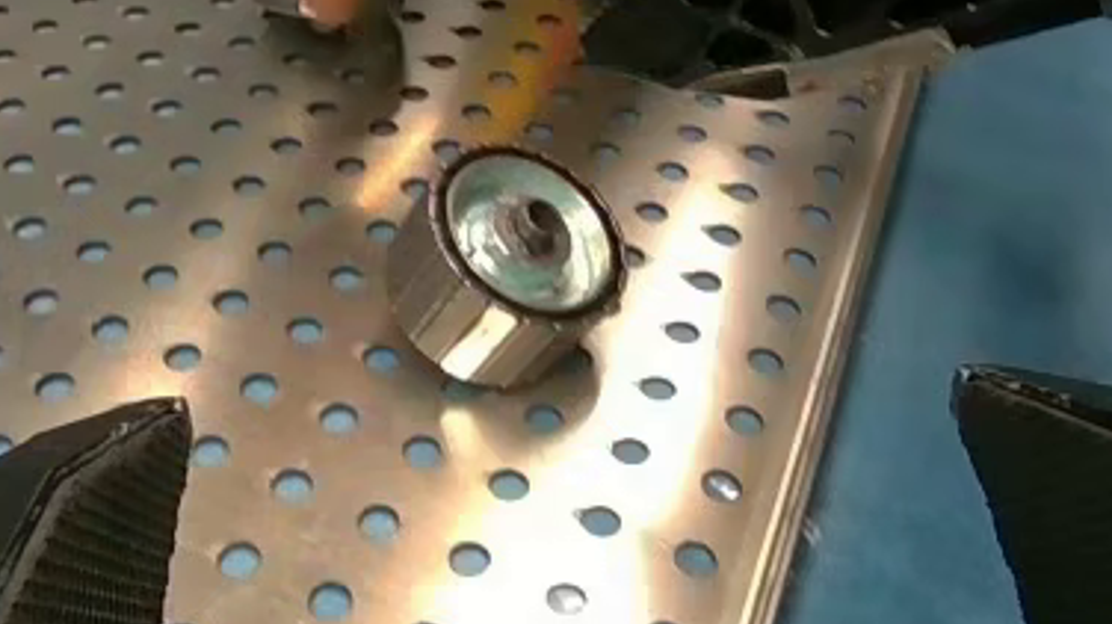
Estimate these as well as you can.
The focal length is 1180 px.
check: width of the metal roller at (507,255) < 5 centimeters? yep
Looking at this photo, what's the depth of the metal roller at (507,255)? 7.2 inches
